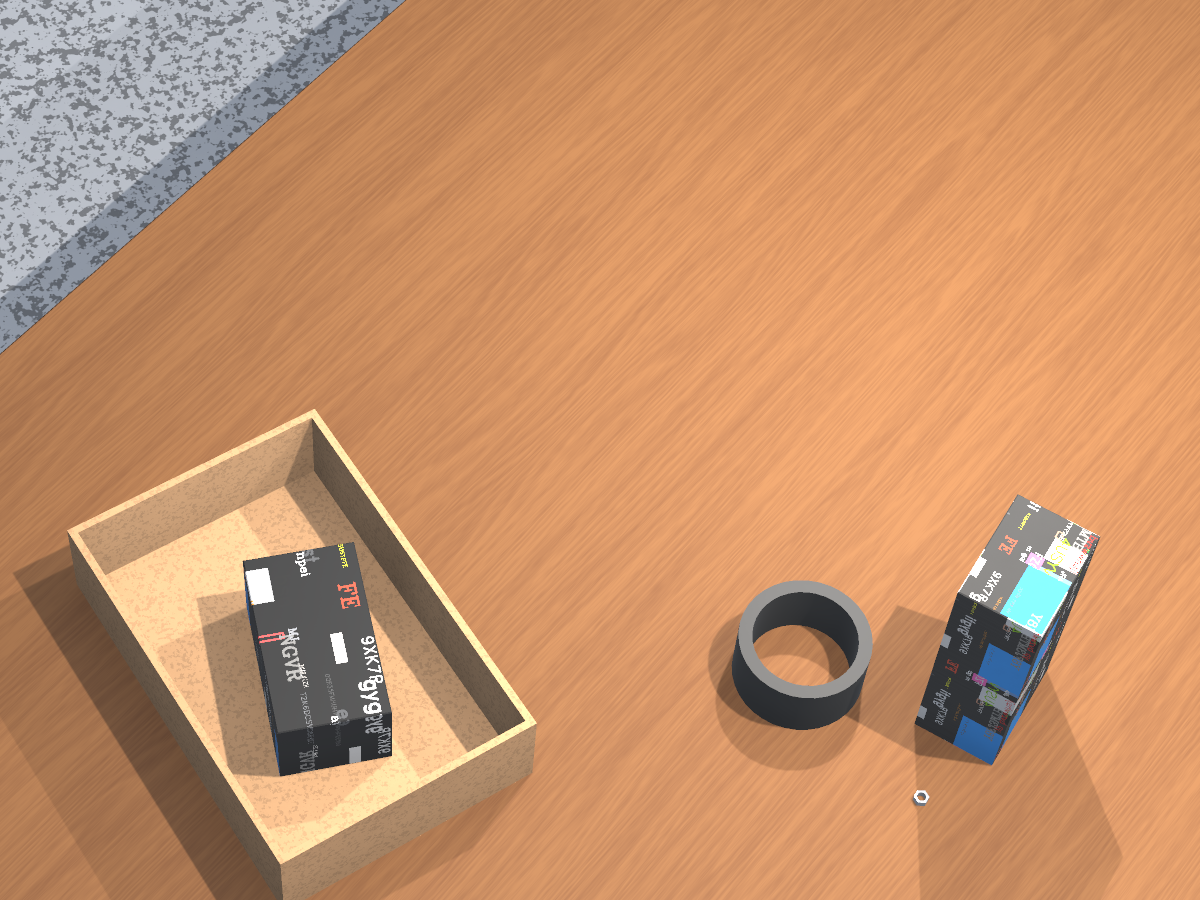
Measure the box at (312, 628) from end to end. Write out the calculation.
Physical span: about 15.2 cm
Edge pixels: (298, 552), (339, 765)
Span in pixels = sqrt((339 - 298)^2 + (765 - 552)^2) = 217 px
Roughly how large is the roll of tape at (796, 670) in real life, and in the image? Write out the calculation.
Physical span: about 10.7 cm
Edge pixels: (780, 726), (821, 583)
Span in pixels = sqrt((821 - 780)^2 + (726 - 583)^2) = 149 px
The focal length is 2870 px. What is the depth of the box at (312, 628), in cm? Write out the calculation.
Depth = focal length * physical span / span in pixels = 2870 * 15.2 / 217 = 201.0 cm
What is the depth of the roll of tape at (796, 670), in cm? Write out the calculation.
Depth = focal length * physical span / span in pixels = 2870 * 10.7 / 149 = 206.1 cm
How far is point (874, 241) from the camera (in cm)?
229.3
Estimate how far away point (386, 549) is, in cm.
206.5
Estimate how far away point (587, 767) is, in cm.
202.3
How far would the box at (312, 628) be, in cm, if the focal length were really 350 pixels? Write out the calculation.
Depth = focal length * physical span / span in pixels = 350 * 15.2 / 217 = 24.5 cm
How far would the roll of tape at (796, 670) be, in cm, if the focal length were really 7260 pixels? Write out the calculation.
Depth = focal length * physical span / span in pixels = 7260 * 10.7 / 149 = 521.4 cm
